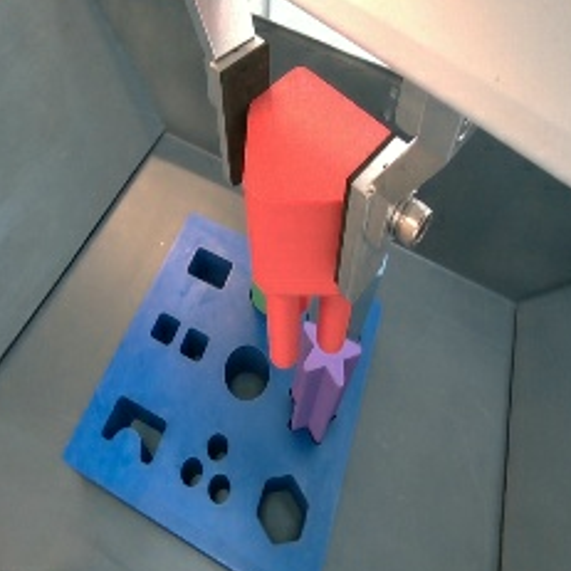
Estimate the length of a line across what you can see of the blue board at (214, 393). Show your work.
Real span ≈ 22.4 cm
Opposite edges: (122, 345), (345, 463)
Span in the image = sqrt((345 - 122)^2 + (463 - 345)^2) = 252 px
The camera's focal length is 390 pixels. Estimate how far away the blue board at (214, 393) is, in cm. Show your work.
Distance from the camera = focal length * real span / span in the image = 390 * 22.4 / 252 = 34.7 cm
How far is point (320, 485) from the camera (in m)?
0.329
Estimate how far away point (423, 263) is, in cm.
49.3
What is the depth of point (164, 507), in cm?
31.5
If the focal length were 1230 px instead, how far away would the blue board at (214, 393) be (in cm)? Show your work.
Distance from the camera = focal length * real span / span in the image = 1230 * 22.4 / 252 = 109.3 cm
